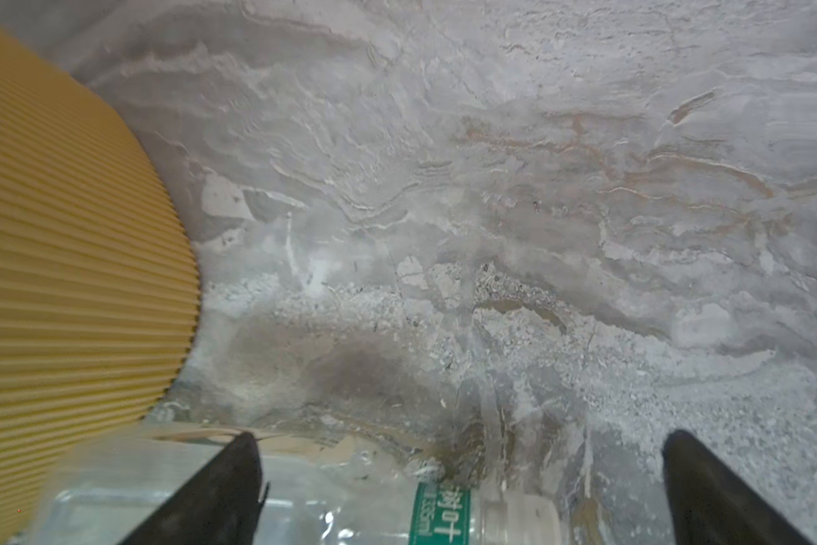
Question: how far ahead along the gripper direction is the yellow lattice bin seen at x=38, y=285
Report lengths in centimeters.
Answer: about 5.0 cm

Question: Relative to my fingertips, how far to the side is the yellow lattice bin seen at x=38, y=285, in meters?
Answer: 0.139 m left

